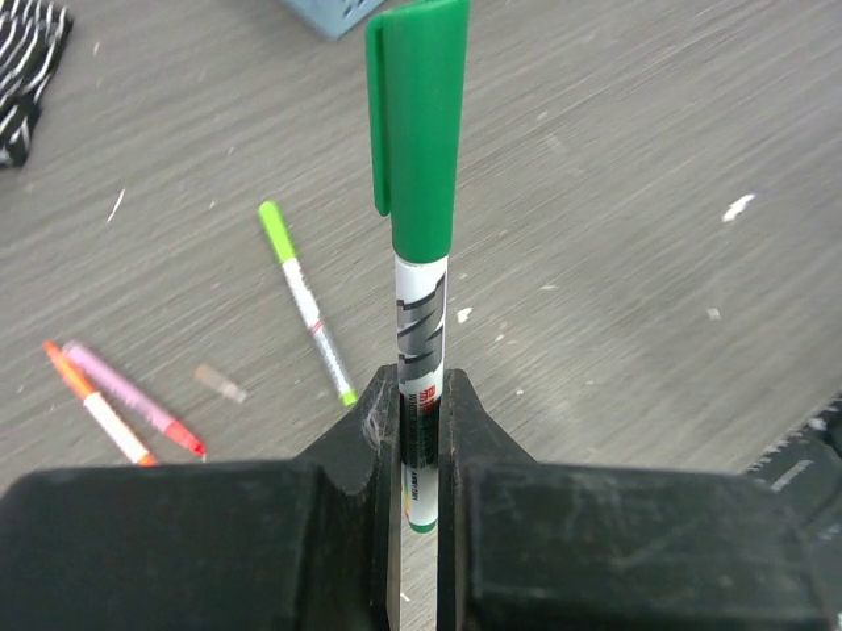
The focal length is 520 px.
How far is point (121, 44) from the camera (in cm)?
36.3
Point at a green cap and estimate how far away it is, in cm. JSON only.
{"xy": [416, 42], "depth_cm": 6.7}
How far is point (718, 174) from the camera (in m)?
0.399
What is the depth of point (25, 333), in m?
0.311
